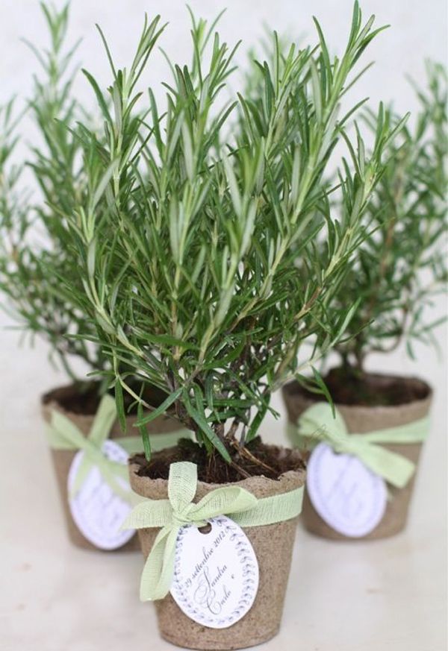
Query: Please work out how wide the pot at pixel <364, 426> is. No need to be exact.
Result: 0.07m
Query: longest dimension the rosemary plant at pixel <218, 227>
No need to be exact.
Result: 0.19m
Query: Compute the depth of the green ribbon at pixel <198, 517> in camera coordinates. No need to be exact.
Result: 0.66m
